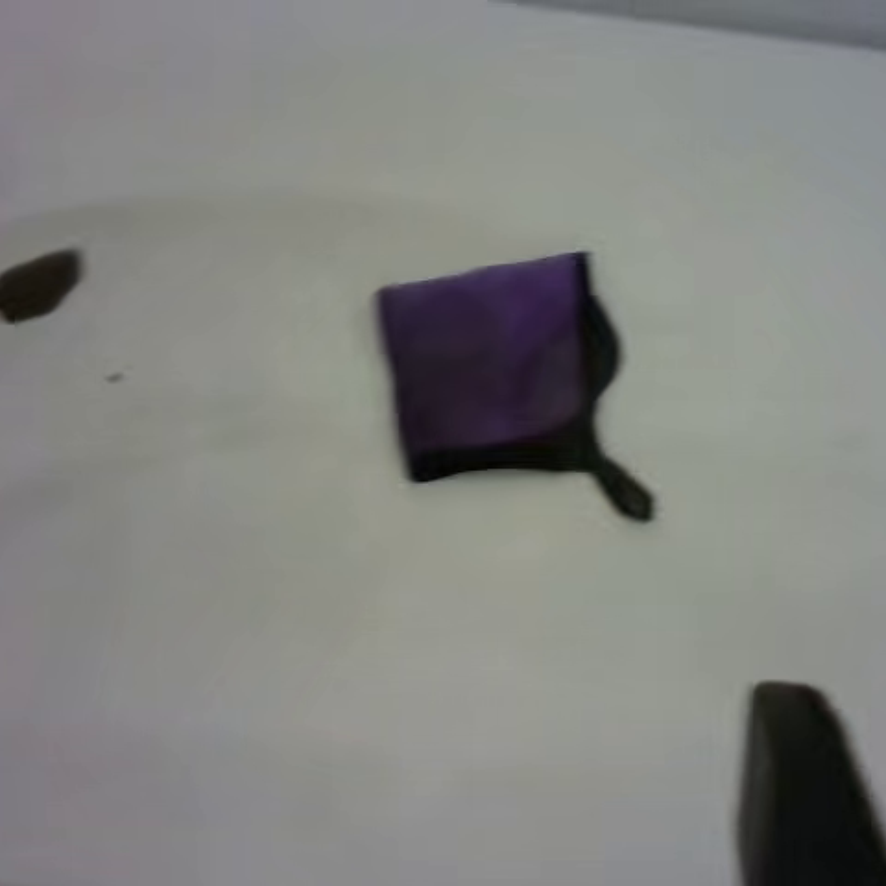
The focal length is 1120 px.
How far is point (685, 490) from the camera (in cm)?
55.8
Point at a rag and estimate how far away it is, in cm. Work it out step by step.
Pixel: (490, 360)
Opposite edges: (398, 427), (608, 386)
Apparent size = sqrt((608 - 398)^2 + (427 - 386)^2) = 214 px
True size ≈ 11.1 cm
Distance from the camera = focal length * true size / apparent size = 1120 * 11.1 / 214 = 58.1 cm
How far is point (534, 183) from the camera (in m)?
0.653
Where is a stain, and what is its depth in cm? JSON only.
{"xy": [32, 285], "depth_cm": 59.3}
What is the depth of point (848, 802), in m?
0.098
